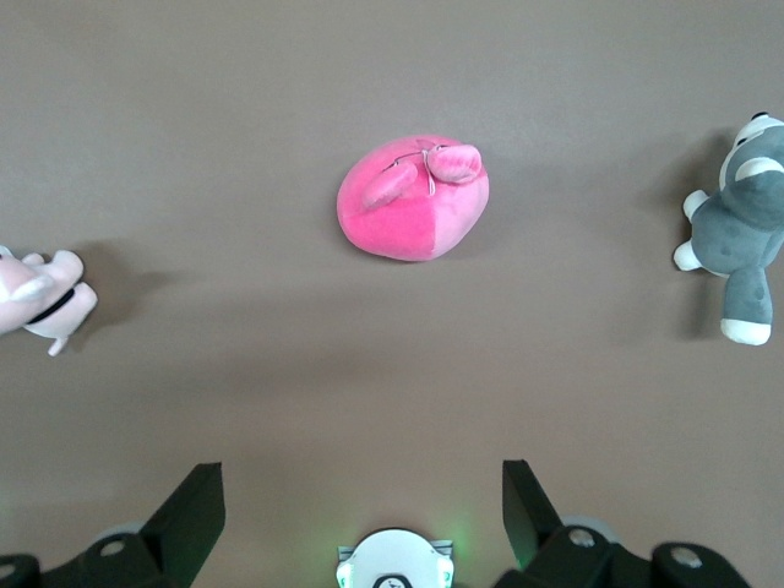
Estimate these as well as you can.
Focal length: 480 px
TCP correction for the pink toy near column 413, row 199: 1.4 inches to the right, 4.9 inches up
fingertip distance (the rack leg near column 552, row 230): Not found
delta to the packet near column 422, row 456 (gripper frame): No packet visible
